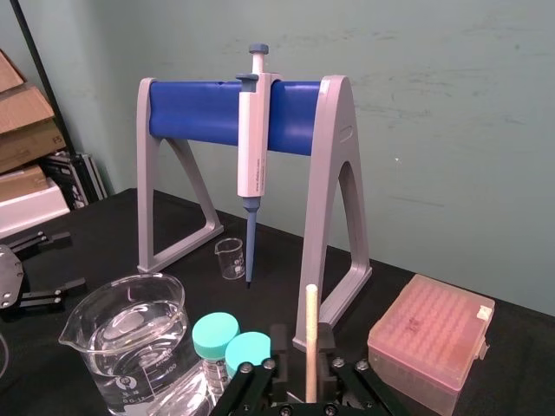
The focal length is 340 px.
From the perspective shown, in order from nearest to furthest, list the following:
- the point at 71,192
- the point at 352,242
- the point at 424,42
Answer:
the point at 352,242 → the point at 424,42 → the point at 71,192

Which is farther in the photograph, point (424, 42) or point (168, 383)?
point (424, 42)

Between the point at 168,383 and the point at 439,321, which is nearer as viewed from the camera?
the point at 168,383

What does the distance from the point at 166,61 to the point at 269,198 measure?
52.7cm

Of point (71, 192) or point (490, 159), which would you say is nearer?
point (490, 159)

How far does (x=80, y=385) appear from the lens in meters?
0.355

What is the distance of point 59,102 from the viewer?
161.9cm

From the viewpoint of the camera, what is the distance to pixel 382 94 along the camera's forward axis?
2.220ft

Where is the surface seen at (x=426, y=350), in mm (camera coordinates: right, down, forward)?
(130, 123, 303)

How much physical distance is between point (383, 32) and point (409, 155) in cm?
23.9

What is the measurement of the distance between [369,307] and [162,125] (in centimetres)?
35.4

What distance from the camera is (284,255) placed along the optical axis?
21.39 inches

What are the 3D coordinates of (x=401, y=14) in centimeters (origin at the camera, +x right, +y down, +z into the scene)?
(21.4, -35.2, 59.8)

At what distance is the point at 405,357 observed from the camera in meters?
0.302

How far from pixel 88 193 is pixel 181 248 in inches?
31.96

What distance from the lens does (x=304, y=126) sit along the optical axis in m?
0.328

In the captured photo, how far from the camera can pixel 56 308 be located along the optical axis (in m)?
0.346

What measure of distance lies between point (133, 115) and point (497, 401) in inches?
52.70

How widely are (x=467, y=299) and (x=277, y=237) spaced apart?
1.048 ft

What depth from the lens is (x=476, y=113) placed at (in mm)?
592

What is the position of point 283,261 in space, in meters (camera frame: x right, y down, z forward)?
(0.003, 0.074, 0.529)

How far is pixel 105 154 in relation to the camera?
61.13 inches

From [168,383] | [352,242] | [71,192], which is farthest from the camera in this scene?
[71,192]
